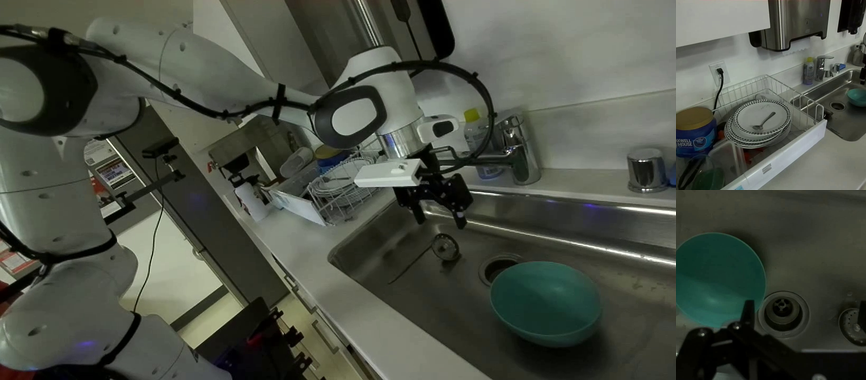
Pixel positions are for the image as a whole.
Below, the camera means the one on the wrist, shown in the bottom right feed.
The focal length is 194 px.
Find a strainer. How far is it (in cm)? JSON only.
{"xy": [853, 323], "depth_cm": 41.6}
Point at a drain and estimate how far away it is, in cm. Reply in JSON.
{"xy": [783, 314], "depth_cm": 44.6}
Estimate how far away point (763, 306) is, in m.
0.43
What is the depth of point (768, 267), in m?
0.39
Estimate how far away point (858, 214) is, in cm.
35.3
